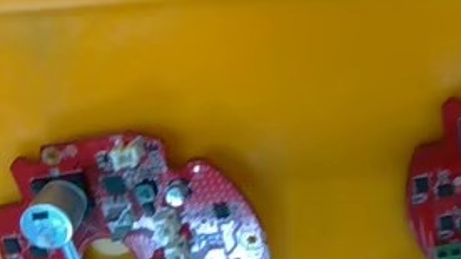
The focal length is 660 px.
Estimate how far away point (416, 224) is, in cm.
24.1
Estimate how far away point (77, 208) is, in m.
0.204
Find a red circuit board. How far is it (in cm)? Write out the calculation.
Location: (212, 233)
Edges: (2, 254), (263, 231)
Size in the image = √((263 − 2)² + (254 − 231)²) = 262 px
Physical size ≈ 8.9 cm
Depth = focal length × physical size ÷ size in the image = 660 × 8.9 ÷ 262 = 22.4 cm
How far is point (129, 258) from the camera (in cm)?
22.9
